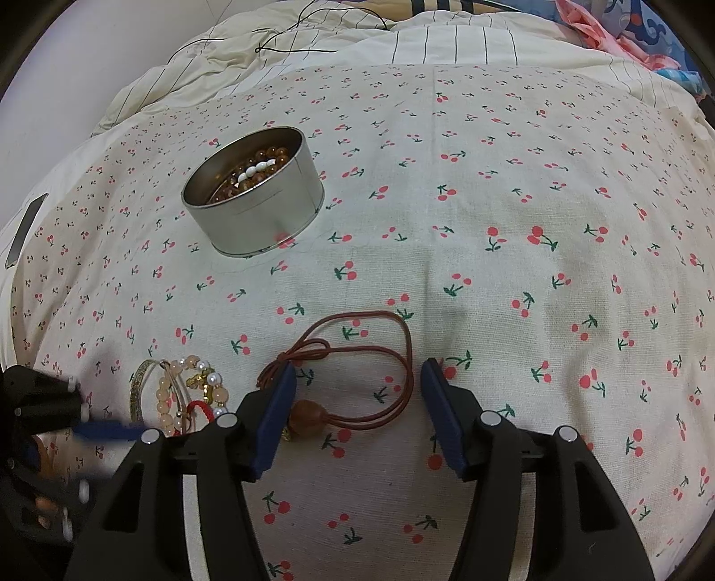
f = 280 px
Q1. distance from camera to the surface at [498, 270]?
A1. 12.5 cm

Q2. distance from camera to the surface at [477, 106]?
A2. 20.7 cm

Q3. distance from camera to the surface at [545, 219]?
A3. 12.8 cm

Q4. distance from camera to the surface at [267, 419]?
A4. 7.9 cm

